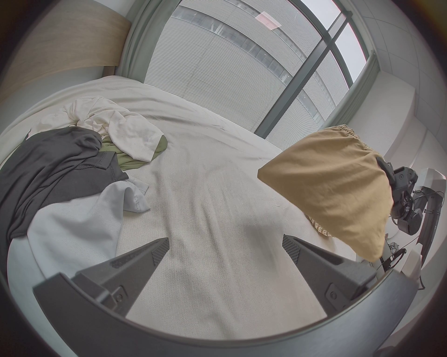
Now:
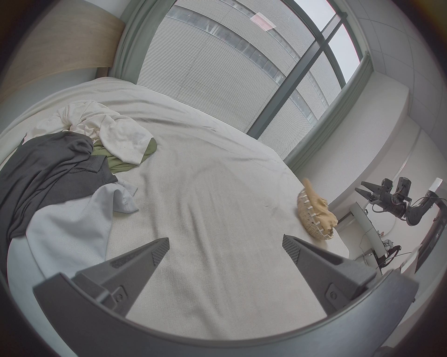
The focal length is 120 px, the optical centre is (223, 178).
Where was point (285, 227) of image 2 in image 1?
[297, 228]
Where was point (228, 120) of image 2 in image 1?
[235, 119]
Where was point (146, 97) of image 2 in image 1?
[154, 96]
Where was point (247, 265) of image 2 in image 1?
[262, 267]
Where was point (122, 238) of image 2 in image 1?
[133, 239]
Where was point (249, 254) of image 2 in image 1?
[263, 255]
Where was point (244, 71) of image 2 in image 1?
[252, 70]
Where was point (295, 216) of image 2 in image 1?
[305, 216]
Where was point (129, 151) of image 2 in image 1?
[139, 148]
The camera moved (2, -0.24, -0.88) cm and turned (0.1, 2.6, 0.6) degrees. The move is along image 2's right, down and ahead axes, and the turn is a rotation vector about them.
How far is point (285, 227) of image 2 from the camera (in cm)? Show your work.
In image 1: (297, 228)
Lens distortion: too large to triangulate
Estimated depth: about 36.6 cm
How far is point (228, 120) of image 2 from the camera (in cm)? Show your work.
In image 1: (235, 119)
Lens distortion: small
Without the rotation = (235, 119) rotated by (-0.1, -2.6, -0.6) degrees = (229, 119)
Parallax in x = 229 - 228 = 1 px, too small to triangulate
Estimated depth: about 125.1 cm
